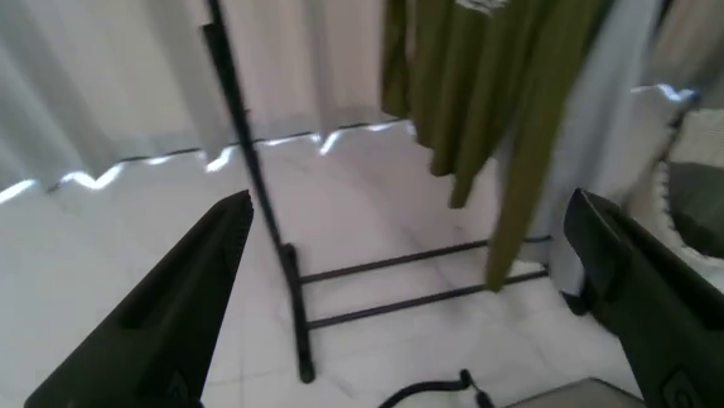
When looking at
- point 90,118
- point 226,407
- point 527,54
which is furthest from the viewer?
point 90,118

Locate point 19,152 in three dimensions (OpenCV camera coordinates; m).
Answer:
(-1.068, -0.161, 1.301)

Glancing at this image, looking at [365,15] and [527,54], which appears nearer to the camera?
[527,54]

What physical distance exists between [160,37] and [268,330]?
870mm

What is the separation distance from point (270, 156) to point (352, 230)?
0.485m

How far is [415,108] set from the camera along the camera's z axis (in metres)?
0.780

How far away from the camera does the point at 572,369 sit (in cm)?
95.4

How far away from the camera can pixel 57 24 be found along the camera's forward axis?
3.821 feet

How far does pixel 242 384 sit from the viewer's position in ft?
3.136

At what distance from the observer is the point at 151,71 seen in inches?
49.89

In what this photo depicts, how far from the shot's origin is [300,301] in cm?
105.0

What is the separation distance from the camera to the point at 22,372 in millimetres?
991

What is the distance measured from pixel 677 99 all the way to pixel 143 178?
224.5cm

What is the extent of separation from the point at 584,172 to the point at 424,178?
28.12 inches

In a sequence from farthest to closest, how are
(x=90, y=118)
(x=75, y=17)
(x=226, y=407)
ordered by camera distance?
(x=90, y=118) > (x=75, y=17) > (x=226, y=407)

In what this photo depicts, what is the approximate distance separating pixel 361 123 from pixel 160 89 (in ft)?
2.299

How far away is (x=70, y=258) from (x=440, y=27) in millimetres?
1232

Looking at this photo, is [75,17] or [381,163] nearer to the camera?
[75,17]

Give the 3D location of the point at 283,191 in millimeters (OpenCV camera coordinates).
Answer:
(-267, -43, 1407)

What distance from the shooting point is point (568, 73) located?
547 mm

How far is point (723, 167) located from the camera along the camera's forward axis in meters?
0.976

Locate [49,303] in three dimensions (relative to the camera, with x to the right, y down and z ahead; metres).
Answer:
(-0.845, 0.271, 1.118)

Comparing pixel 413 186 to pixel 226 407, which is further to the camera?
pixel 413 186
